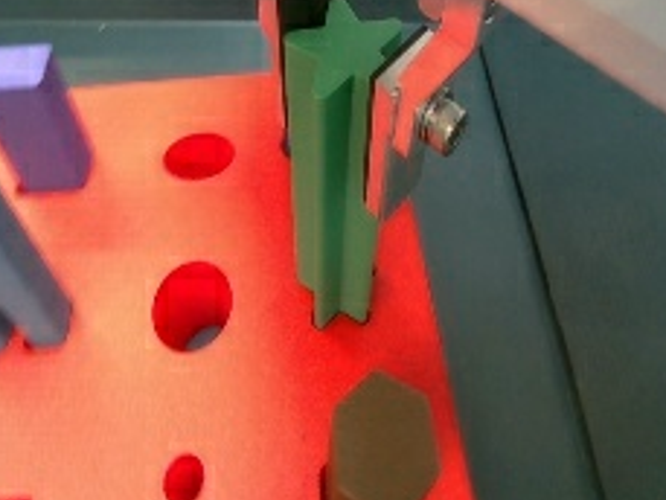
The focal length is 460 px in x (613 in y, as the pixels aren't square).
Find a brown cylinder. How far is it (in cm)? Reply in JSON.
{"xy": [373, 469], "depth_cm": 12.6}
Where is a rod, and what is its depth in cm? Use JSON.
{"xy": [333, 184], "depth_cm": 15.1}
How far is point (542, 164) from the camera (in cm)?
28.9
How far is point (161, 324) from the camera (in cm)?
21.0
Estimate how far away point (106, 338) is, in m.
0.196
